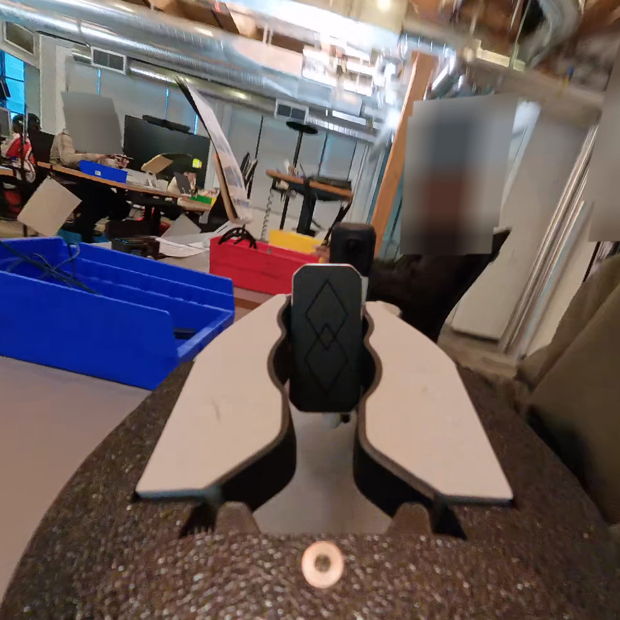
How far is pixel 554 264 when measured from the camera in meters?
3.353

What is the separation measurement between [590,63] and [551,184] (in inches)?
41.09

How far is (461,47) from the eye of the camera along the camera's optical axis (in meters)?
3.240

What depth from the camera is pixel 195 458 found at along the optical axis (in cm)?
6.7

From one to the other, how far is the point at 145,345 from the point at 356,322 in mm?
320

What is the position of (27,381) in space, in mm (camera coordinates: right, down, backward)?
(-291, 77, -361)

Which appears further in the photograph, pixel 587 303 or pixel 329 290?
pixel 587 303

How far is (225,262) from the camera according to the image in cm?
84.7

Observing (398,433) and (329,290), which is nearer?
(398,433)

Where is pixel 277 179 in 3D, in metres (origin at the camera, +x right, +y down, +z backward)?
(-0.264, -1.077, -2.957)

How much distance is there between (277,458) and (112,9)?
690.4 centimetres

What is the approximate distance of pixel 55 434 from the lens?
11.75 inches

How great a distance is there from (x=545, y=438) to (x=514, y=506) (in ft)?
1.117

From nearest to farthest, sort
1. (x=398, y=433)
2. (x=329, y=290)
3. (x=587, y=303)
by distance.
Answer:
(x=398, y=433) < (x=329, y=290) < (x=587, y=303)

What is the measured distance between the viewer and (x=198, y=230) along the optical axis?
168.43 inches

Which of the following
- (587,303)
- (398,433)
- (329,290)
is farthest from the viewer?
(587,303)

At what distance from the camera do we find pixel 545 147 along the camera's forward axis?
355.0cm

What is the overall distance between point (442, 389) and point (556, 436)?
1.038 feet

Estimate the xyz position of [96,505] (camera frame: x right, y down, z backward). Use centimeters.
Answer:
(-3.7, 3.5, -6.0)

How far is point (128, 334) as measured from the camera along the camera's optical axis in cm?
36.5

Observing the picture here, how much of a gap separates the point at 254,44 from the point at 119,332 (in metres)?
6.169

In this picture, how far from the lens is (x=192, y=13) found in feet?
17.186
